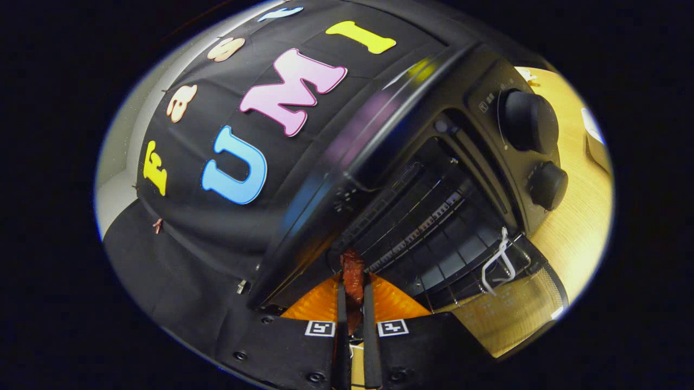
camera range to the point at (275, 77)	45 centimetres
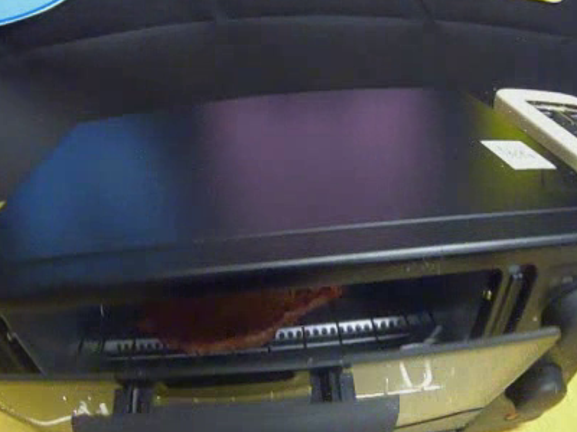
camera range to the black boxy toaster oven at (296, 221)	18 centimetres
